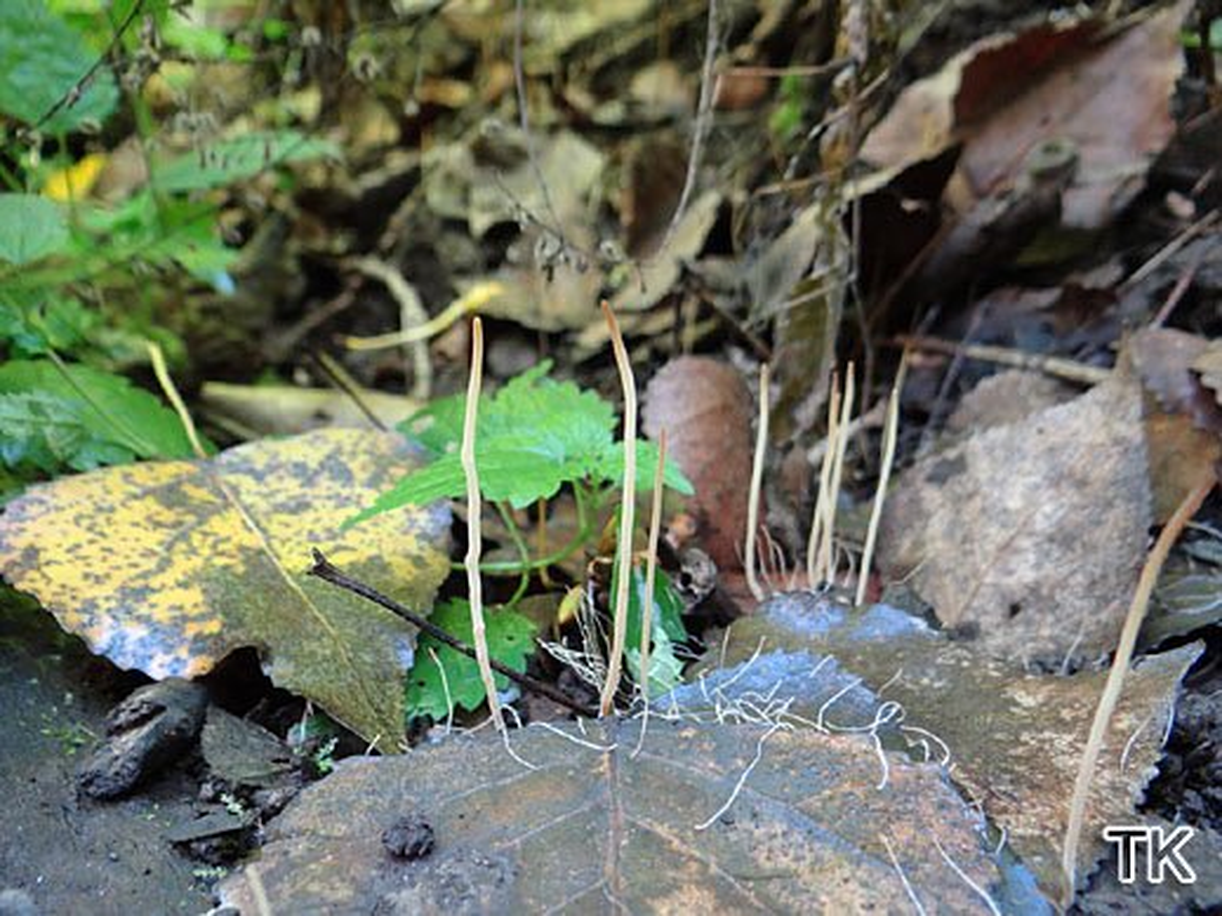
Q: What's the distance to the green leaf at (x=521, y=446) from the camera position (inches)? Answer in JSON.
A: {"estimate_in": 8.0}
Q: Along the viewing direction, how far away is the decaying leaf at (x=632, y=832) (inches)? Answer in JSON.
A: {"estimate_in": 6.2}
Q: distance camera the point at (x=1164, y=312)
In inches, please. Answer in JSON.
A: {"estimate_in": 9.8}
